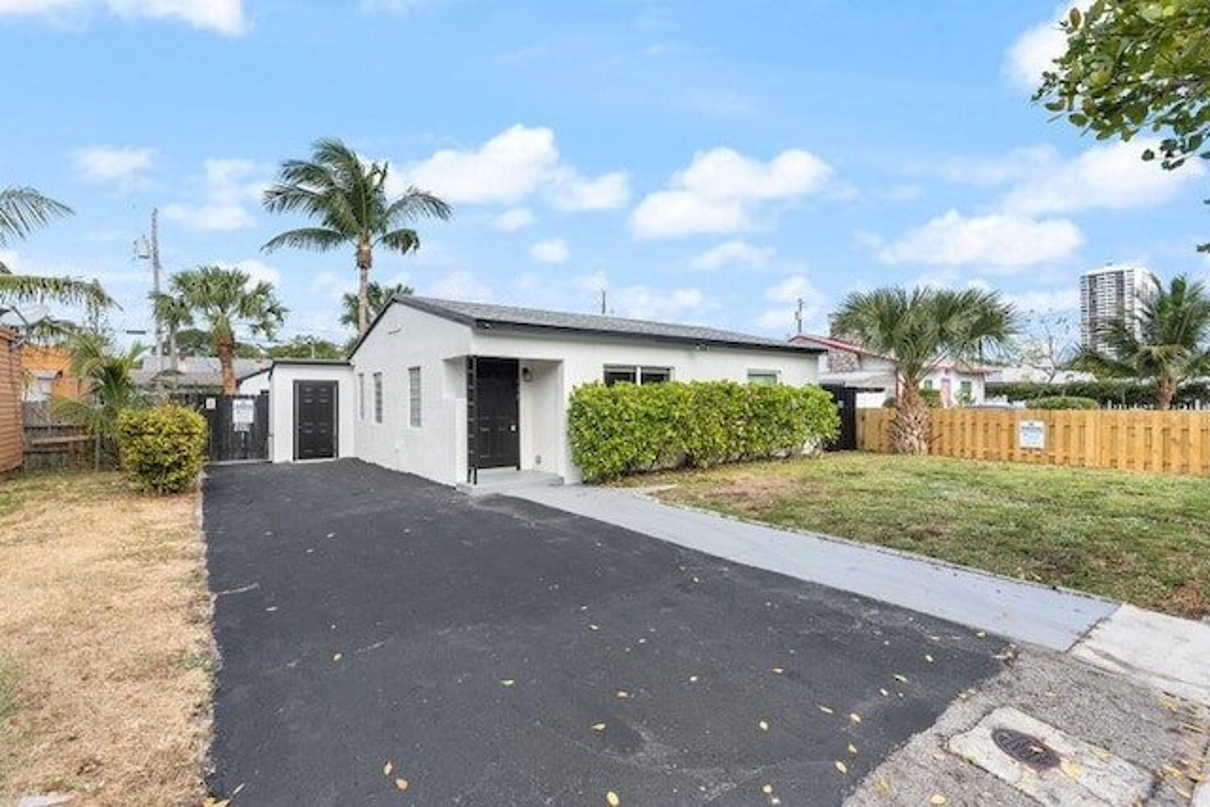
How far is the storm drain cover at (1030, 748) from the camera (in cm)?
298.8
